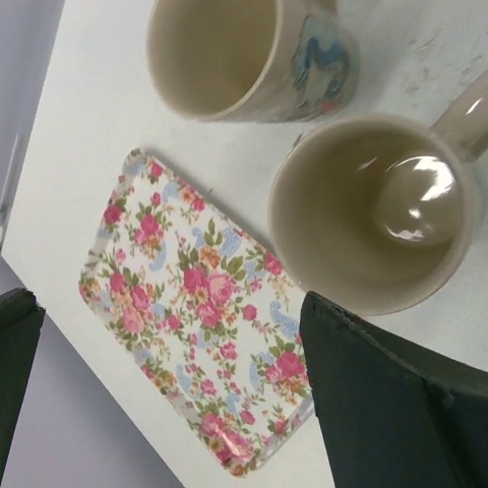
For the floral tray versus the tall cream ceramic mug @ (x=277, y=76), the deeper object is the floral tray.
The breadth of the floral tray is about 300 mm.
